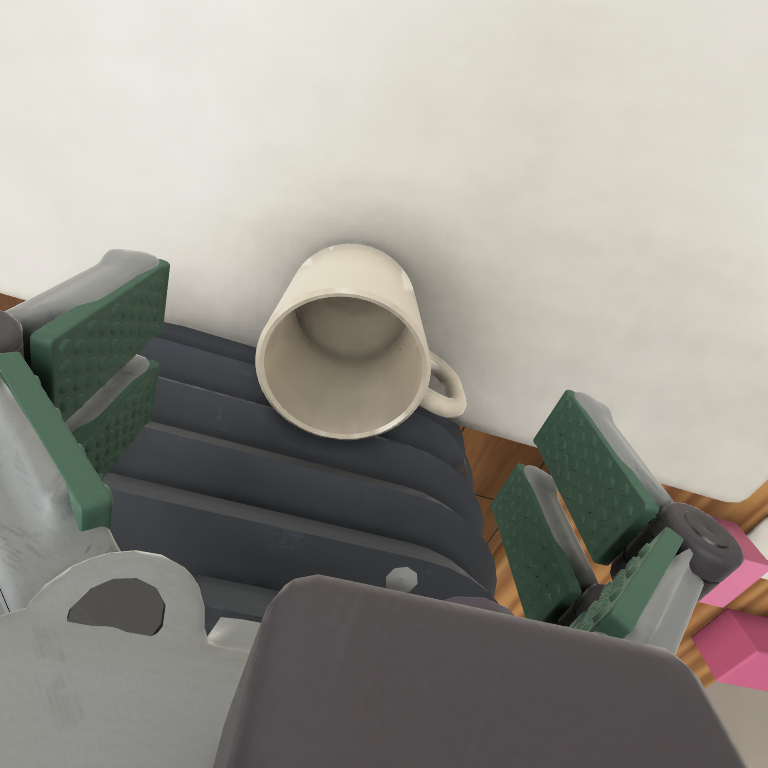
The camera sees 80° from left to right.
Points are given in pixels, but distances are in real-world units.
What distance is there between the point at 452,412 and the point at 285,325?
0.349 feet

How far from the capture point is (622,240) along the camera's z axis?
0.891 feet

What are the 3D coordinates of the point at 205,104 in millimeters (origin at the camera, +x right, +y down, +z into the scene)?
(-92, -144, 234)

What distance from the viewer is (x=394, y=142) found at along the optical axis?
0.244m

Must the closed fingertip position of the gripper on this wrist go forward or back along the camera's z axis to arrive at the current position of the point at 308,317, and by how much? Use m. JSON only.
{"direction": "forward", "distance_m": 0.154}

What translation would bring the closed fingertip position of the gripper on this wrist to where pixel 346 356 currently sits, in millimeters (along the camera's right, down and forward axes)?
(-17, -24, 169)

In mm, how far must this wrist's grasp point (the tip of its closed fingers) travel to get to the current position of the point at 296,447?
120

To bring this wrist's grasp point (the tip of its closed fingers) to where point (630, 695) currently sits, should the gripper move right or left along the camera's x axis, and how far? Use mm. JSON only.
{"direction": "right", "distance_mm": 24}

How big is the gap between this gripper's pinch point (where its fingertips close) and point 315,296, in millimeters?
79

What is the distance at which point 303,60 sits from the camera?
22.5cm

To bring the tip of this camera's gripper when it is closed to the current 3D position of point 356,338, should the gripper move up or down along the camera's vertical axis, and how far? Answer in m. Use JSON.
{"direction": "up", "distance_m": 0.035}

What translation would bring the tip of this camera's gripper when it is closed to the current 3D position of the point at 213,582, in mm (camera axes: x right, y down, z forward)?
(-56, 69, 35)

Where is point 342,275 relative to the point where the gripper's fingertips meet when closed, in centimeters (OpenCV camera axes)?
(-1.1, -5.6, 7.7)

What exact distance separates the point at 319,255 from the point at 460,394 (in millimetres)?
112

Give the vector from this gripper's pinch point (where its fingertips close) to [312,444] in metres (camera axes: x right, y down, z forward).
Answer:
(-0.031, 0.028, 0.113)

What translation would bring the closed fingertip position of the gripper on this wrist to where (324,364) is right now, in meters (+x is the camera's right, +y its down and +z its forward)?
(-0.030, -0.018, 0.154)

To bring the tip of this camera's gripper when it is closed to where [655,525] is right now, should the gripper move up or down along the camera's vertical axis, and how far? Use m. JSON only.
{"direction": "down", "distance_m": 0.024}

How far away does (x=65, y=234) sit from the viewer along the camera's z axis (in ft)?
0.877

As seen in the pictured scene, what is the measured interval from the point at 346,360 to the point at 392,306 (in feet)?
0.353

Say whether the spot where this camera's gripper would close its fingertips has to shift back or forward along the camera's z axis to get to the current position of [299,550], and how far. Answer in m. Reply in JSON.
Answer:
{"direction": "forward", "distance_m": 0.051}
